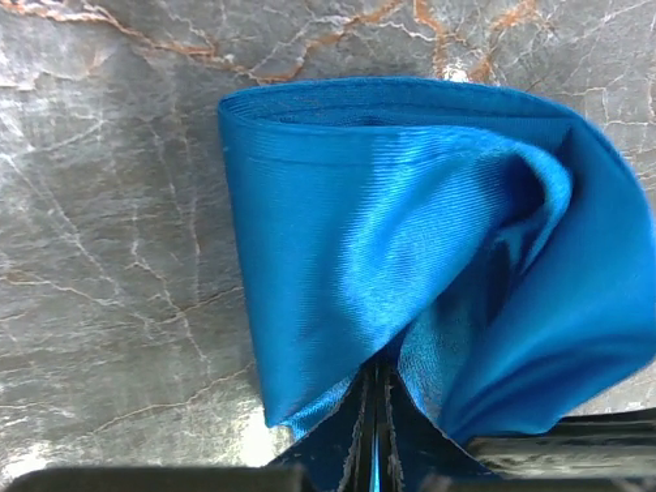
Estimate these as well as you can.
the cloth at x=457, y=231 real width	9 centimetres
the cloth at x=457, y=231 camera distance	11 centimetres
